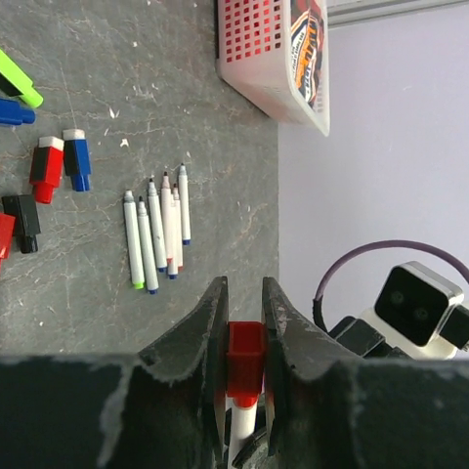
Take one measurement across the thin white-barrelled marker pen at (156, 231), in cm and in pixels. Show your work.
True size ≈ 8.6 cm
Opposite edges: (150, 178), (162, 271)
Size in pixels = √((162 - 150)² + (271 - 178)²) = 94 px
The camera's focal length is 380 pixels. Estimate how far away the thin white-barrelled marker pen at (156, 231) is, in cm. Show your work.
Distance from the camera = focal length · true size / size in pixels = 380 · 8.6 / 94 = 34.8 cm
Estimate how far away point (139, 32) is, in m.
0.333
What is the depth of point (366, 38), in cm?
76.0
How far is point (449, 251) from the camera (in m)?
0.722
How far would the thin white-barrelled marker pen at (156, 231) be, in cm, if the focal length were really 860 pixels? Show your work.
Distance from the camera = focal length · true size / size in pixels = 860 · 8.6 / 94 = 78.7 cm
